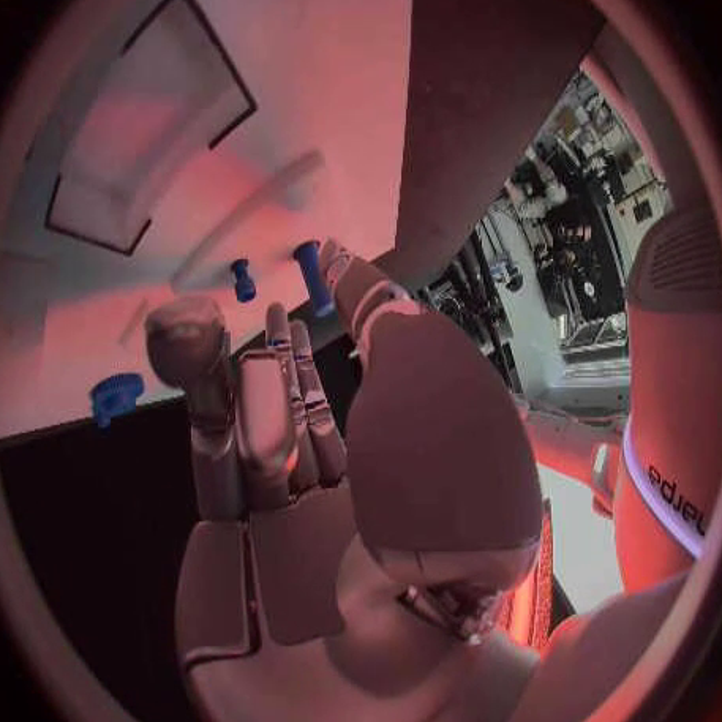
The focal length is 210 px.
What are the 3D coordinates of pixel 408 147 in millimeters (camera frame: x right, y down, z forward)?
(31, -110, 109)

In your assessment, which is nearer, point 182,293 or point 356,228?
point 182,293

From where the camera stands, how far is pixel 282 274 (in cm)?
16.6

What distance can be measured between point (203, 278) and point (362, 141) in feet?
0.38

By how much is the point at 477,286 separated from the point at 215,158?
601 millimetres

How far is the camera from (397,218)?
18.6 cm

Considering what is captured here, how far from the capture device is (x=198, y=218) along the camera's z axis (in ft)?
0.24

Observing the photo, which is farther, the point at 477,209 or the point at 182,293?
the point at 477,209

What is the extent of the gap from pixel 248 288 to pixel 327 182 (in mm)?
69

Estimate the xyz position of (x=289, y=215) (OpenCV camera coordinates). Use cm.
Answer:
(-4.3, -7.1, 11.4)

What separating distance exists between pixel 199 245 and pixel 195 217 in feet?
0.06

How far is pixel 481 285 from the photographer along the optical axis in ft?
1.69

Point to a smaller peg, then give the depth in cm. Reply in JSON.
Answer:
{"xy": [240, 278], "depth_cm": 11.5}

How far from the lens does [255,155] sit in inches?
2.63

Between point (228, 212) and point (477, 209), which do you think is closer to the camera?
point (228, 212)

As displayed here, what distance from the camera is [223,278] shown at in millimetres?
123

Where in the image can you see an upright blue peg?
[307, 275]

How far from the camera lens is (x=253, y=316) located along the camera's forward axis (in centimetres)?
20.4

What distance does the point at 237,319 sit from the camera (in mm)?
188
